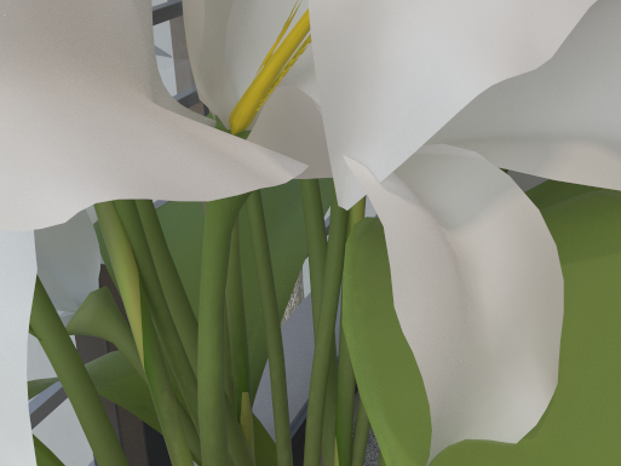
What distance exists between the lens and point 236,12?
22 cm

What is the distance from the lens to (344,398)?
0.36 m

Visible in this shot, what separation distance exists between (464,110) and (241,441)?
22cm

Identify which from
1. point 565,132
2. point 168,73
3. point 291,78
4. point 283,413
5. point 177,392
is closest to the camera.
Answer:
point 565,132

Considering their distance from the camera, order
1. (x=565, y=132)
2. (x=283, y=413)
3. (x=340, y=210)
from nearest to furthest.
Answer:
(x=565, y=132) < (x=340, y=210) < (x=283, y=413)

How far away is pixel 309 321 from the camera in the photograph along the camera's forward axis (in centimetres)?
354

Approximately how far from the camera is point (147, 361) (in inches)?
11.7

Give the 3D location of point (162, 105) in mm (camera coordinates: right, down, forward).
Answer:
(-27, -23, 202)

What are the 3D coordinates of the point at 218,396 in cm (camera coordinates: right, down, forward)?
(-2, 4, 27)

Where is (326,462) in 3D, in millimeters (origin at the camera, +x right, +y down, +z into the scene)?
(6, 82, 378)

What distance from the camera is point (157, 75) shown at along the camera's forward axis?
7.9 inches

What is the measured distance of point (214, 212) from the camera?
0.77 feet

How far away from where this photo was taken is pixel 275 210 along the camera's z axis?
0.48m

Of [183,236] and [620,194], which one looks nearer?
[620,194]

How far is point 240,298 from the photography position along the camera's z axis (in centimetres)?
38

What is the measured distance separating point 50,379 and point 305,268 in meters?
1.96

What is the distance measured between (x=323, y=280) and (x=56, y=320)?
0.09 metres

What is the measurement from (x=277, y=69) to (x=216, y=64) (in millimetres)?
16

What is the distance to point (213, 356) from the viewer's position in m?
0.27

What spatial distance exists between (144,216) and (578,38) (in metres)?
0.18

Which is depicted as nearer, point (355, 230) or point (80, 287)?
point (355, 230)

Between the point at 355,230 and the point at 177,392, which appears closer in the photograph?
the point at 355,230
